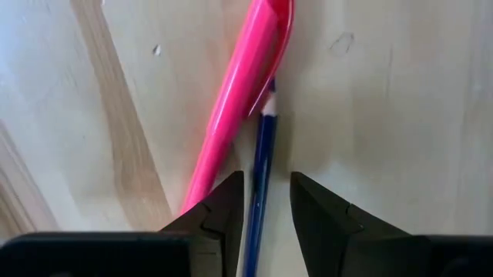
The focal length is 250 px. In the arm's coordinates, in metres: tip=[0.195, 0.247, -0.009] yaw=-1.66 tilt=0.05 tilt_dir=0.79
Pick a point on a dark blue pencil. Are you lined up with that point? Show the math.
Dark blue pencil: pixel (260, 166)
Going straight down, the gripper lands at: (271, 184)
Gap right in the image ≈ -0.005 m
Gap up in the image ≈ 0.010 m
Image right, in the arm's axes = (cos(yaw), sin(yaw)) = (cos(-1.66), sin(-1.66)) = (-0.089, -0.996)
Image up, in the arm's axes = (-sin(yaw), cos(yaw)) = (0.996, -0.089)
Move = gap right × image right + gap up × image up = -0.005 × (-0.089, -0.996) + 0.010 × (0.996, -0.089) = (0.010, 0.004) m
Target = tip + move = (0.195, 0.247) + (0.010, 0.004) = (0.205, 0.251) m
Distance to move = √(0.010² + 0.004²) = 0.011 m
Lined up (within 0.02 m)? 0.011 < 0.02, so yes
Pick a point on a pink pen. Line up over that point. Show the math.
Pink pen: pixel (239, 91)
Going straight down, the gripper lands at: (271, 184)
Gap right in the image ≈ -0.013 m
Gap up in the image ≈ 0.040 m
Image right, in the arm's axes = (cos(yaw), sin(yaw)) = (cos(-1.66), sin(-1.66)) = (-0.089, -0.996)
Image up, in the arm's axes = (-sin(yaw), cos(yaw)) = (0.996, -0.089)
Move = gap right × image right + gap up × image up = -0.013 × (-0.089, -0.996) + 0.040 × (0.996, -0.089) = (0.041, 0.009) m
Target = tip + move = (0.195, 0.247) + (0.041, 0.009) = (0.236, 0.256) m
Distance to move = √(0.041² + 0.009²) = 0.042 m
Lined up to begin with (within 0.02 m)? 0.042 ≥ 0.02, so no
